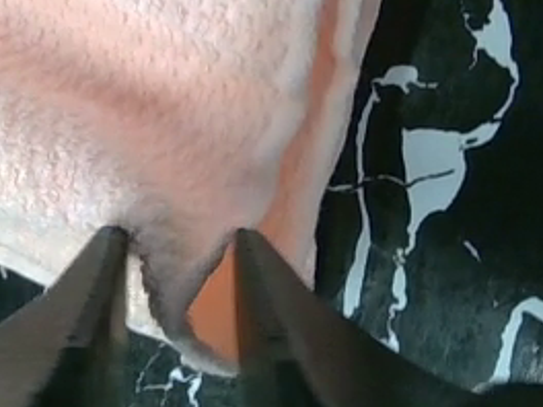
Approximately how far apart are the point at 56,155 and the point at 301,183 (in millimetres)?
49

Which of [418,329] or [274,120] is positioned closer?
[274,120]

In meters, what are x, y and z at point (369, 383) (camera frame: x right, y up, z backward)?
(0.009, -0.017, -0.082)

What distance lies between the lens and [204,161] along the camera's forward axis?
155 millimetres

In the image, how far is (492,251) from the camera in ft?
0.557

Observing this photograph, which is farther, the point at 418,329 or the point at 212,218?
the point at 418,329

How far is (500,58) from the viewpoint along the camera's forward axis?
0.159 metres

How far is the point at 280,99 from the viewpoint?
0.502 ft

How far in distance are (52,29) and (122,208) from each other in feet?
0.141

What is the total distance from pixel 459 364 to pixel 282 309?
86 mm

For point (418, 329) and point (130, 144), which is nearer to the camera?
point (130, 144)

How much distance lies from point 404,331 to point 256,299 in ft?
0.253

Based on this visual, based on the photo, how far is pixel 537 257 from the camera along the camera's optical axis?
0.167 m

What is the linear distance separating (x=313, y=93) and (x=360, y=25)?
0.060ft

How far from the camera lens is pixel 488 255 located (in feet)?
0.559

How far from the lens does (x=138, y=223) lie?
0.153 m

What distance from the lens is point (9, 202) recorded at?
163 mm

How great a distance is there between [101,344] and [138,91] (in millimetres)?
70

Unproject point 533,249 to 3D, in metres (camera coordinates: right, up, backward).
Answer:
(0.052, -0.009, -0.167)

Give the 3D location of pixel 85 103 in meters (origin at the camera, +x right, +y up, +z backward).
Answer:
(-0.038, 0.020, -0.161)

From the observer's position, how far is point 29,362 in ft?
0.280
